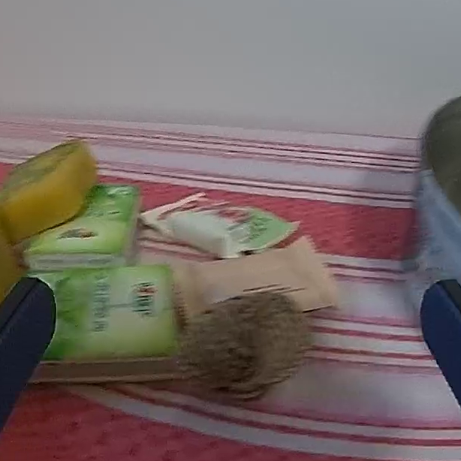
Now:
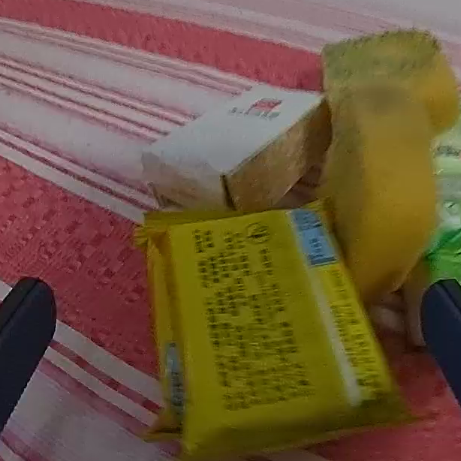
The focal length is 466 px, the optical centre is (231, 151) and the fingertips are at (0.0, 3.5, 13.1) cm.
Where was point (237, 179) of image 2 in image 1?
out of view
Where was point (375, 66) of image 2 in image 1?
[25, 177]
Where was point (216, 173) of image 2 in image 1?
out of view
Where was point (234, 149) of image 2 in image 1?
out of view
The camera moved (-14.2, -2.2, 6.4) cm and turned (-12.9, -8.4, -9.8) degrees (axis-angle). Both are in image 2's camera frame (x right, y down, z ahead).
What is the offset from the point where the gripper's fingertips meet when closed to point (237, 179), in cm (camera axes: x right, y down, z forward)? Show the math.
In image 1: out of view, so can't triangulate
Estimated depth ≈ 15.9 cm
Right of the camera = (x - centre x) * depth / focal length = (237 - 231) * 15.9 / 466 = 0.2 cm
Down from the camera = (y - centre y) * depth / focal length = (179 - 151) * 15.9 / 466 = 1.0 cm
From the fingertips = (right, down, depth) - fingertips = (0.2, 1.0, 15.9) - (0.0, 3.5, 13.1) = (0.2, -2.5, 2.8) cm
Would the fingertips close on that exact spot? no
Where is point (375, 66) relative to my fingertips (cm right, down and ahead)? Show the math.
In image 1: (25, 177)
Lens distortion: too large to triangulate
Estimated depth ≈ 20.2 cm
Right of the camera ≈ 6.5 cm
Down from the camera ≈ -3.9 cm
From the fingertips = (right, down, depth) - fingertips = (6.5, -3.9, 20.2) - (0.0, 3.5, 13.1) = (6.5, -7.4, 7.1) cm
Would the fingertips close on that exact spot? no
